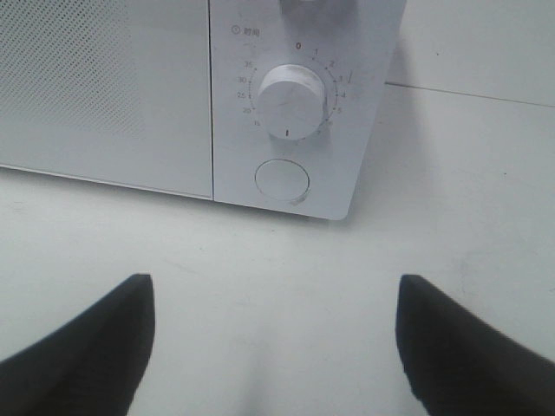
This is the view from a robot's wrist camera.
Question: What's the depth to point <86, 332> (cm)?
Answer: 8.4 centimeters

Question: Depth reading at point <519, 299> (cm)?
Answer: 28.4 centimeters

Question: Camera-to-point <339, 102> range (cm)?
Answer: 23.7 centimeters

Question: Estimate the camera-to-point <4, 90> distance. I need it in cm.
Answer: 26.8 centimeters

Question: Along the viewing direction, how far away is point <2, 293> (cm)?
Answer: 25.2 centimeters

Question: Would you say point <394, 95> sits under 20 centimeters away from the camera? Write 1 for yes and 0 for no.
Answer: 0

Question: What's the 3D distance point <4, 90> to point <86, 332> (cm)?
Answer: 24.2 centimeters

